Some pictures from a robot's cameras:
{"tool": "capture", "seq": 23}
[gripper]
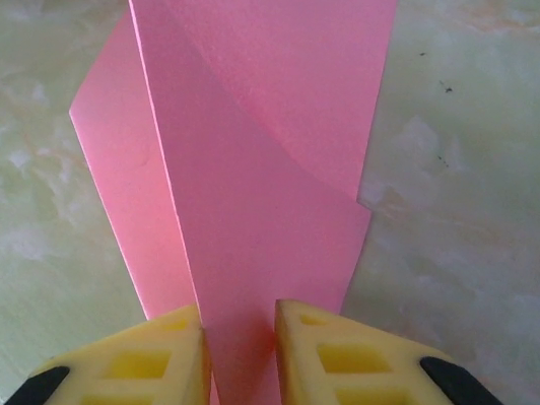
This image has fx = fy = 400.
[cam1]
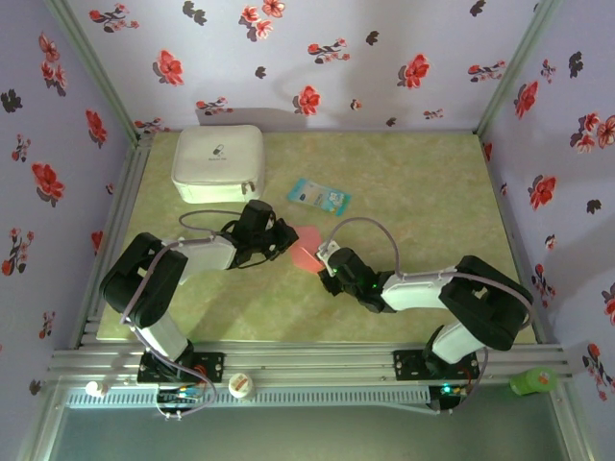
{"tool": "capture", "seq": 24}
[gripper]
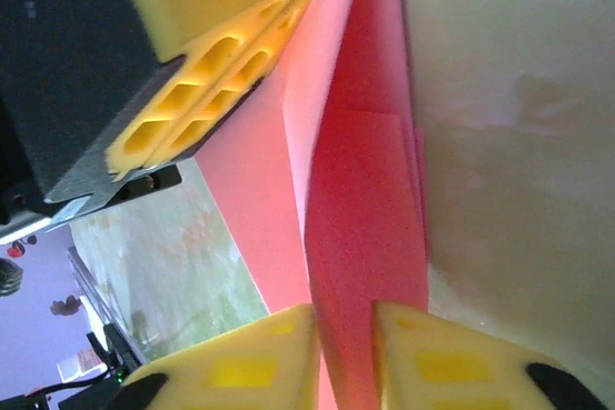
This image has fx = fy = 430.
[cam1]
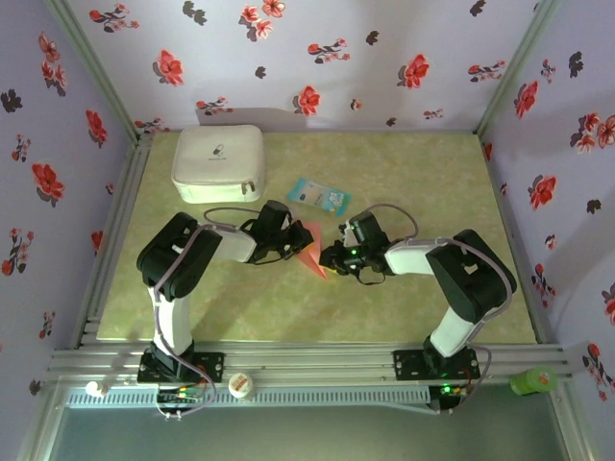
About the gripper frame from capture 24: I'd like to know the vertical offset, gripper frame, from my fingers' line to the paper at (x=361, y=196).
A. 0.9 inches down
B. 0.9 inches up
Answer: B. 0.9 inches up
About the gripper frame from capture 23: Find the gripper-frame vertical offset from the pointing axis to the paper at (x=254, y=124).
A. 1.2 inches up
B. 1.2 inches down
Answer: A. 1.2 inches up
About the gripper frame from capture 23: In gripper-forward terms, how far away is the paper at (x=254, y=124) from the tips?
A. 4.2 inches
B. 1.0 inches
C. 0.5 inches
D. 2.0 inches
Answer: D. 2.0 inches
